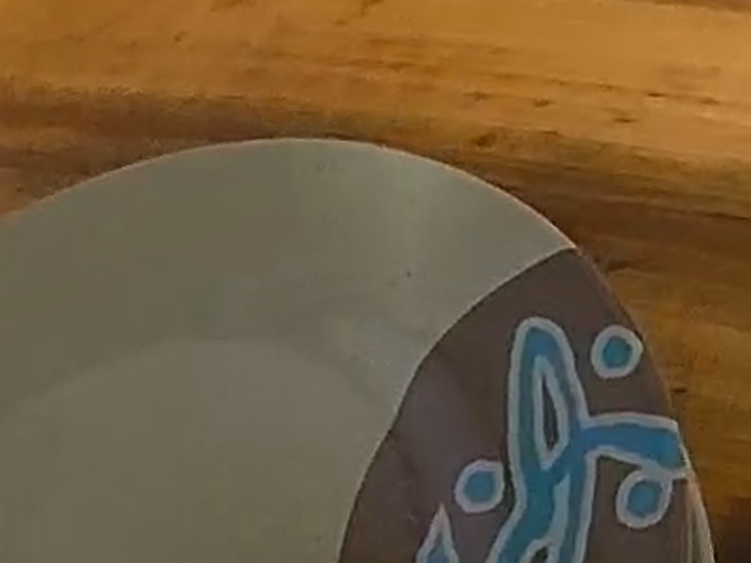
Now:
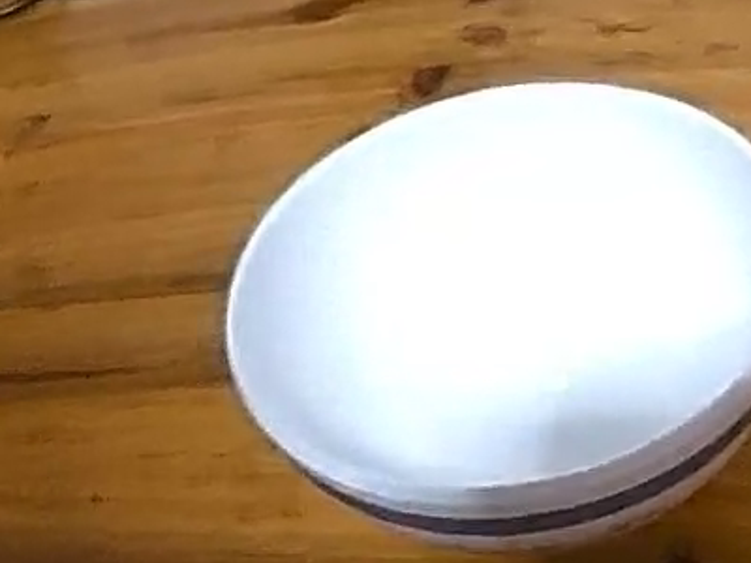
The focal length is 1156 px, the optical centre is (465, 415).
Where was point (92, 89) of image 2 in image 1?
out of view
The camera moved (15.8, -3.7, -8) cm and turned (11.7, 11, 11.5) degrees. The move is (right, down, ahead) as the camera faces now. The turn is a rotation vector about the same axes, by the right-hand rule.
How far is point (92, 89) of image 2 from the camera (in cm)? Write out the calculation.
Same point in image 1: out of view, so can't triangulate
Depth ≈ 41.7 cm
